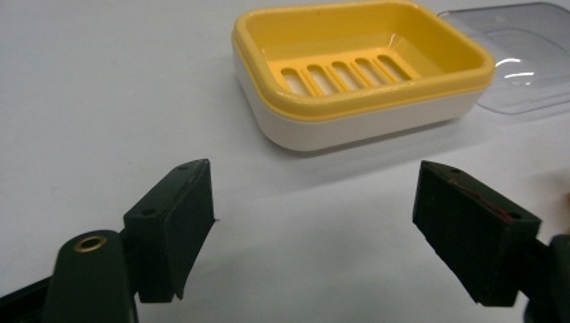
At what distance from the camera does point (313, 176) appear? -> It's roughly 5.6 inches from the lens.
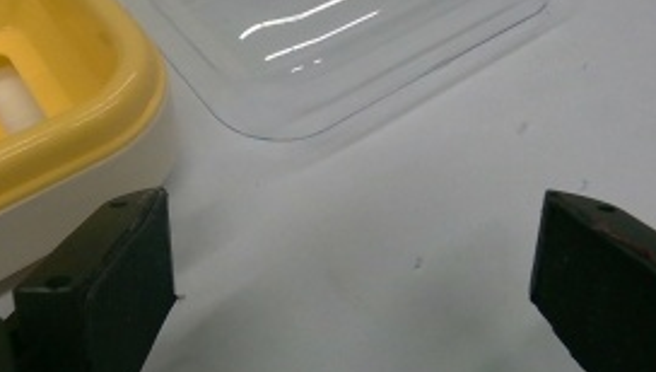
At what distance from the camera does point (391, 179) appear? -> It's roughly 5.3 inches from the lens.
